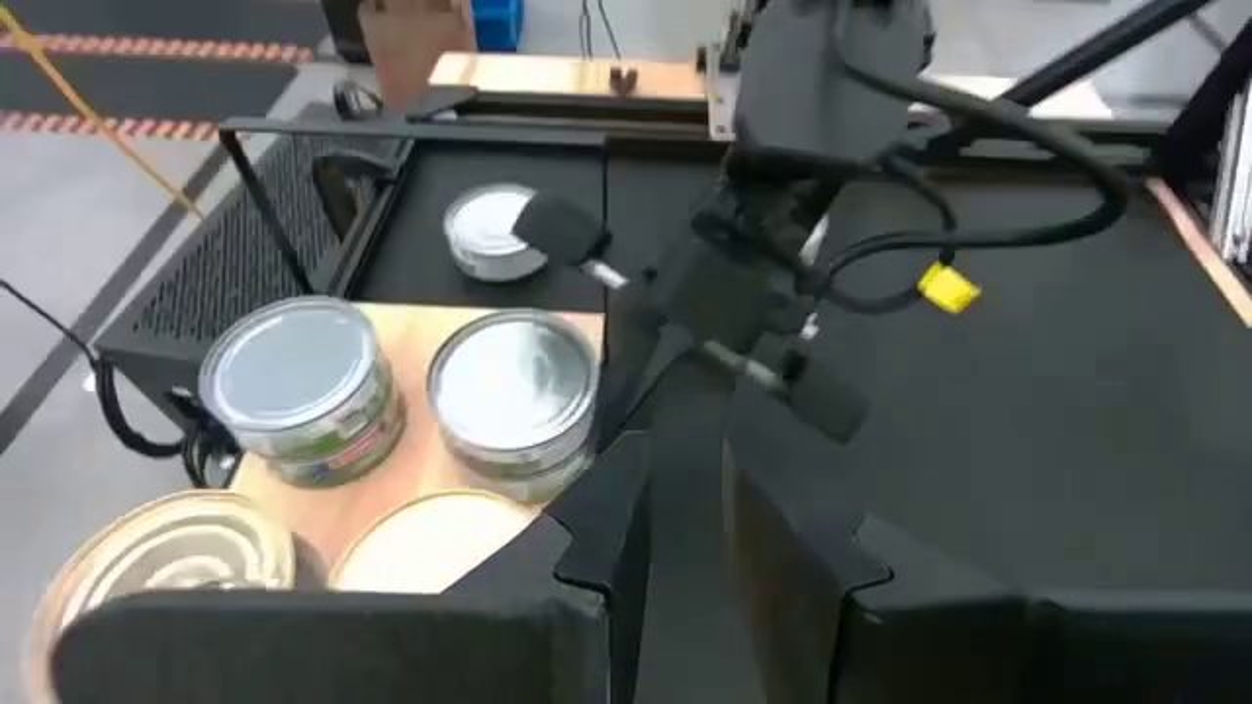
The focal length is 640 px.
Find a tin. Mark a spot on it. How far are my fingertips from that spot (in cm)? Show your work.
Where the fingertips would meet: pixel (689, 468), depth ≈ 11.0 cm
Tin: pixel (298, 384), depth ≈ 31.0 cm
Ahead = object depth - fingertip depth = 31.0 - 11.0 = 20.0 cm
Right of the fingertips ≈ -17.3 cm
Down from the fingertips ≈ -0.6 cm
Distance = √(ahead² + right² + down²) = √(20.0² + (-17.3)² + (-0.6)²) = 26.5 cm
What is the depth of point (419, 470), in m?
0.351
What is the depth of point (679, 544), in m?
0.374
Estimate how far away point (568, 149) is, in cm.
62.1
